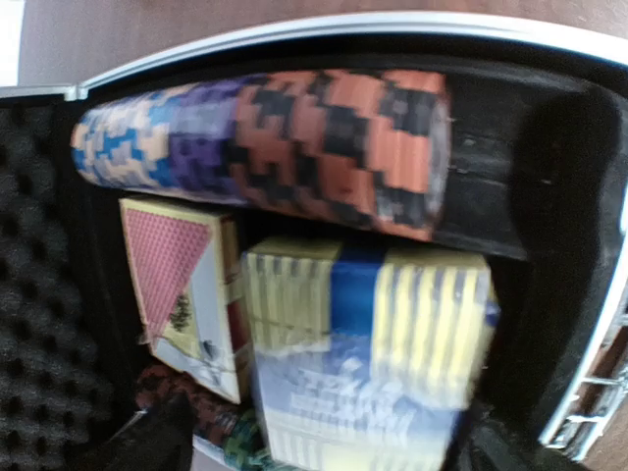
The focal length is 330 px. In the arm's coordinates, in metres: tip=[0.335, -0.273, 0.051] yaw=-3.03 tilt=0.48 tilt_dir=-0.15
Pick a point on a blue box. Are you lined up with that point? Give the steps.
Blue box: at (373, 363)
Going straight down, the gripper lands at: (326, 416)
Error right in the image ≈ 0.013 m
Error up in the image ≈ 0.023 m
Image right, in the arm's axes = (cos(yaw), sin(yaw)) = (cos(-3.03), sin(-3.03)) = (-0.994, -0.111)
Image up, in the arm's axes = (-sin(yaw), cos(yaw)) = (0.111, -0.994)
Move = error right × image right + error up × image up = 0.013 × (-0.994, -0.111) + 0.023 × (0.111, -0.994) = (-0.010, -0.024) m
Goal = tip + move = (0.335, -0.273) + (-0.010, -0.024) = (0.325, -0.297) m
Length of the move = √((-0.010)² + (-0.024)²) = 0.026 m
Lined up (within 0.02 m)? 0.026 ≥ 0.02, so no
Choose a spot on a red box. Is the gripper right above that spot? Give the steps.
Red box: at (182, 294)
Going straight down, the gripper lands at: (326, 416)
Error right in the image ≈ -0.074 m
Error up in the image ≈ 0.019 m
Image right, in the arm's axes = (cos(yaw), sin(yaw)) = (cos(-3.03), sin(-3.03)) = (-0.994, -0.111)
Image up, in the arm's axes = (-sin(yaw), cos(yaw)) = (0.111, -0.994)
Move = error right × image right + error up × image up = -0.074 × (-0.994, -0.111) + 0.019 × (0.111, -0.994) = (0.076, -0.011) m
Goal = tip + move = (0.335, -0.273) + (0.076, -0.011) = (0.411, -0.284) m
Length of the move = √(0.076² + (-0.011)²) = 0.077 m
Lined up (within 0.02 m)? 0.077 ≥ 0.02, so no
